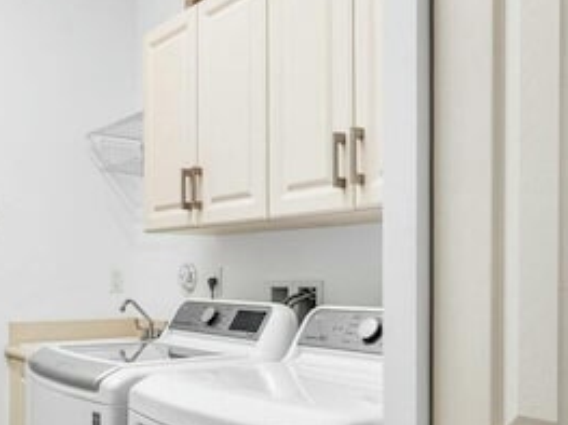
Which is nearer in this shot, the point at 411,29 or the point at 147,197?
the point at 411,29

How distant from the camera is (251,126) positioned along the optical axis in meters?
2.02

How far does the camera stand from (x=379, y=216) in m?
1.87

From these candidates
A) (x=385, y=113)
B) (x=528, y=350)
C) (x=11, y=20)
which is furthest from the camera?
(x=11, y=20)

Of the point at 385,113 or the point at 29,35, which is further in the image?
the point at 29,35

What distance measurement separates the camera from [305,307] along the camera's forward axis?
2252 millimetres

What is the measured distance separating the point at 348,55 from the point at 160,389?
940mm

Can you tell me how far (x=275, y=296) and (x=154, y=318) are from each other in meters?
0.85

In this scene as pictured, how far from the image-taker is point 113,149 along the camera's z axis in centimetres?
309

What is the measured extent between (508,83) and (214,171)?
1.29 m

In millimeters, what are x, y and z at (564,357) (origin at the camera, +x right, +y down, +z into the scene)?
(347, 184, 876)

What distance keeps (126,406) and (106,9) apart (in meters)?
2.20

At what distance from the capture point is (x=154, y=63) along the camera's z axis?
2.47 meters

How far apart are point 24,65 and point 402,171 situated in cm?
230

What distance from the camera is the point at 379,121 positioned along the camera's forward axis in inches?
65.6

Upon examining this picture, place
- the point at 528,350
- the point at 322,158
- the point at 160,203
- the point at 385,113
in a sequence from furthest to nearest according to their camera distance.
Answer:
the point at 160,203 > the point at 322,158 > the point at 385,113 > the point at 528,350

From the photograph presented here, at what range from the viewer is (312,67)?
1837mm

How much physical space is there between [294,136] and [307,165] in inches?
3.7

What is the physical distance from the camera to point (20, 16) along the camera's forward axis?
113 inches

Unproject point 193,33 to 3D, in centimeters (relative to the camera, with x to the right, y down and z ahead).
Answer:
(-31, -58, 227)

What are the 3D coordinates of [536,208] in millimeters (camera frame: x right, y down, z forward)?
(319, -2, 913)

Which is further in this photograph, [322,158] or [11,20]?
[11,20]

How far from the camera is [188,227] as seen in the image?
89.2 inches
